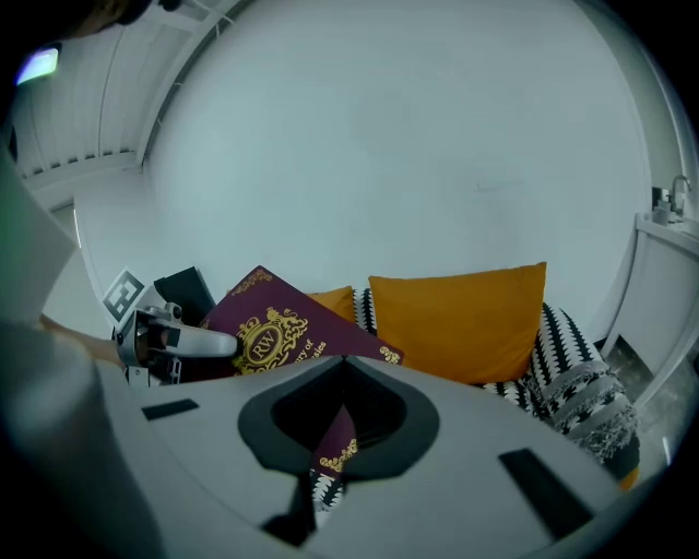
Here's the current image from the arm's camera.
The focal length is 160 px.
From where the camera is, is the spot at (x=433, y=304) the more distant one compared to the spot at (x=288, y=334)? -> Yes
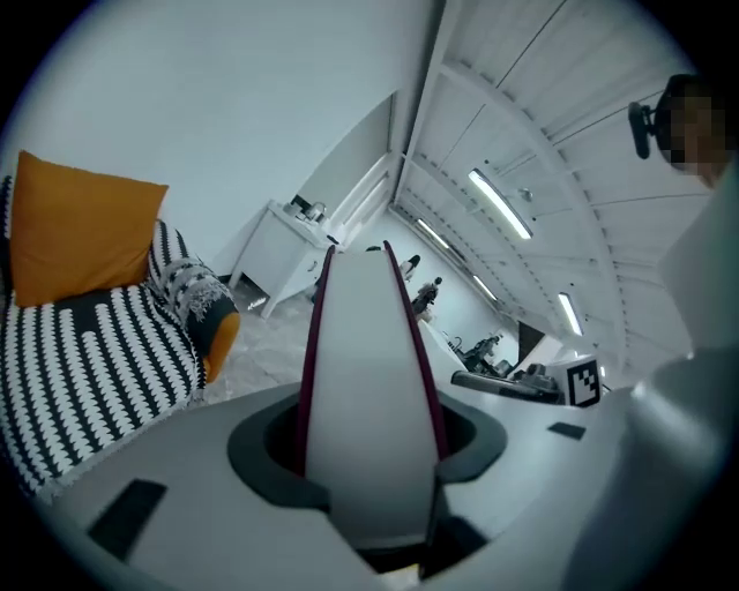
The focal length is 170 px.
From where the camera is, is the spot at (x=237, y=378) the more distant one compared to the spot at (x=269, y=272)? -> No
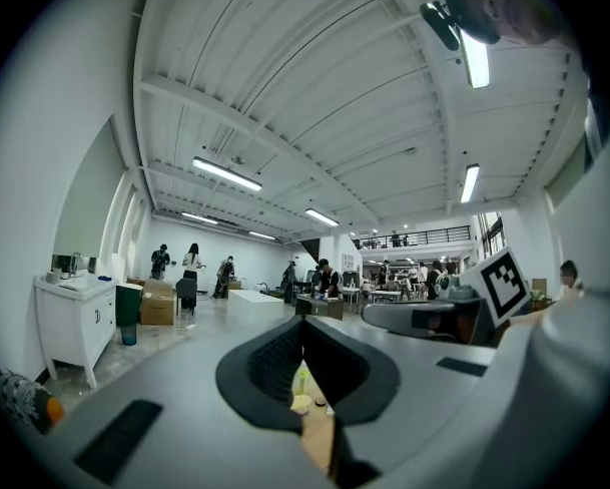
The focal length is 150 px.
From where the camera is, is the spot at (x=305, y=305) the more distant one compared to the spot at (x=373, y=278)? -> No
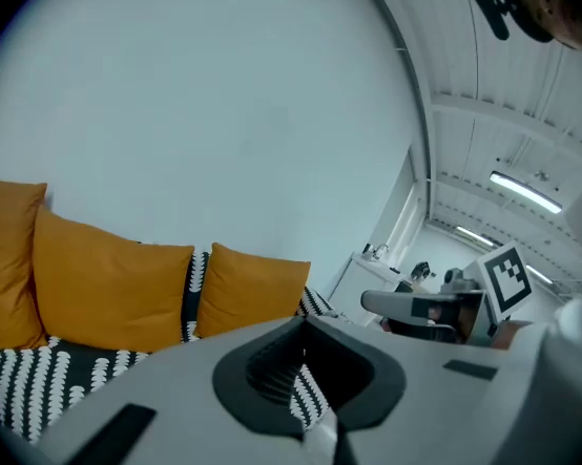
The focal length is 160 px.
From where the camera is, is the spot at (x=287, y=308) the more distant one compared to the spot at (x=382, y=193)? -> No
